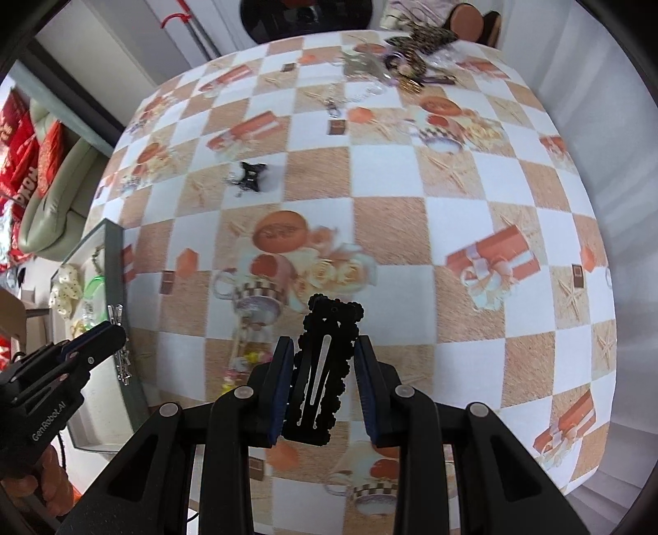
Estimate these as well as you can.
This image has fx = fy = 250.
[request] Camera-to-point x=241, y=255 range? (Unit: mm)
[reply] 225mm
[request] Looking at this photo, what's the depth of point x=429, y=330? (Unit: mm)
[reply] 185mm
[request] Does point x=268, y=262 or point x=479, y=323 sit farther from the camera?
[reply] point x=268, y=262
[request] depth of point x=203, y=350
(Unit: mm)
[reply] 212mm
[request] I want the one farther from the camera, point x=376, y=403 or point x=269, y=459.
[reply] point x=269, y=459
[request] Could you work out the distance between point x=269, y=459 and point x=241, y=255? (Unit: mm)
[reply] 189mm
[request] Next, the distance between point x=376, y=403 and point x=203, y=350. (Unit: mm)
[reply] 191mm
